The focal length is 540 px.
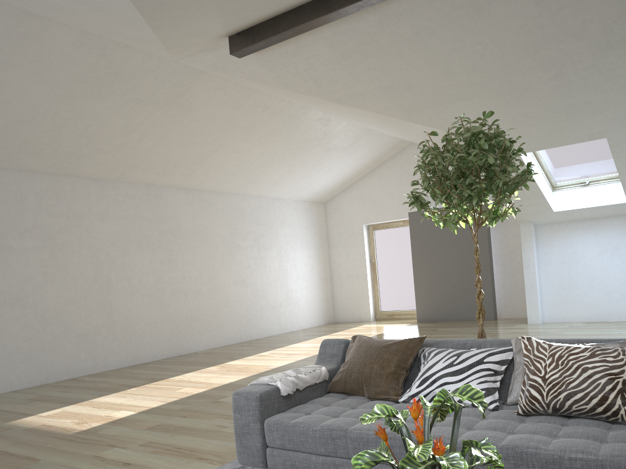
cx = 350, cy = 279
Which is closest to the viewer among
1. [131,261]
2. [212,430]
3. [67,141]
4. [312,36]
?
[212,430]

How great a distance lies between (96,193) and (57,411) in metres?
3.65

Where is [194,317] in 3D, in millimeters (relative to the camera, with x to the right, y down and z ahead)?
(-2630, 638, 9155)

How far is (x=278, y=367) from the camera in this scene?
6.79 meters

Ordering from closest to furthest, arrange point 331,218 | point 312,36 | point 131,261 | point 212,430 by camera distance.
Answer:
1. point 212,430
2. point 312,36
3. point 131,261
4. point 331,218

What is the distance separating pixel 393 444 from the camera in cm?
233

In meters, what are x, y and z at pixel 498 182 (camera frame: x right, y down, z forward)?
(0.83, -0.54, 3.06)

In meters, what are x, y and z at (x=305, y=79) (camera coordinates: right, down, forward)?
(-0.51, -2.30, 6.21)

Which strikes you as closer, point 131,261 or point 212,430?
point 212,430

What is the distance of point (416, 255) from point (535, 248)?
2.57 m

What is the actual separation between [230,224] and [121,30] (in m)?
5.42

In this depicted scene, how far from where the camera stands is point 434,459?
1274 mm

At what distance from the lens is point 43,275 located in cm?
711

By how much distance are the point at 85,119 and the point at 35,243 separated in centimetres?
179

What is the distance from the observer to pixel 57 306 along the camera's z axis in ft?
23.8

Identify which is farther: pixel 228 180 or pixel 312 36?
pixel 228 180

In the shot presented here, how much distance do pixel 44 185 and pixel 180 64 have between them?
2603 millimetres

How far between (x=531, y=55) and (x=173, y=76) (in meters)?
4.04

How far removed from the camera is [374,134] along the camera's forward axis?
33.2 ft

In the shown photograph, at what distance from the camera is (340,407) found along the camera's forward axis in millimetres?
2841

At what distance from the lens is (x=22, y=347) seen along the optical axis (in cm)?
684

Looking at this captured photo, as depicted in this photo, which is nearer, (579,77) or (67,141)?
(579,77)

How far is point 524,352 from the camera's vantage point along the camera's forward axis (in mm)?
2538
